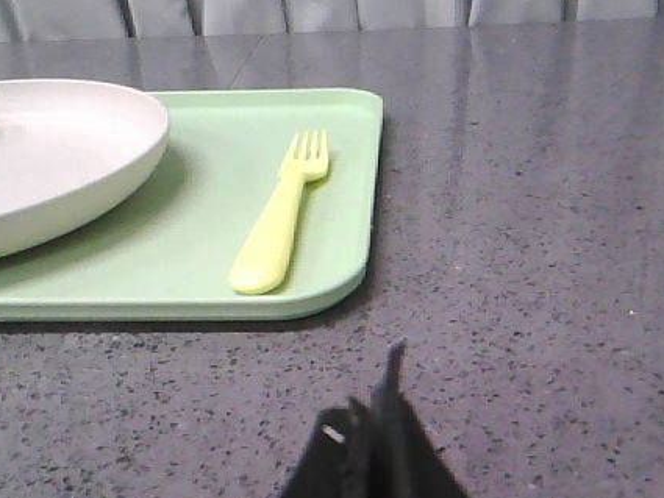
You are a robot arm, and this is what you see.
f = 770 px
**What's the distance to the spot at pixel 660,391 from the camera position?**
23.9 cm

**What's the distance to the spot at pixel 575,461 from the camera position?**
21.5 cm

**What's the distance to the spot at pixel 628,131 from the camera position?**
44.0 cm

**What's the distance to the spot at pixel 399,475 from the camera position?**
9.0 cm

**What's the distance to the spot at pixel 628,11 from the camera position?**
69.1 cm

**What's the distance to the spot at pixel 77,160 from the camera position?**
44.1 cm

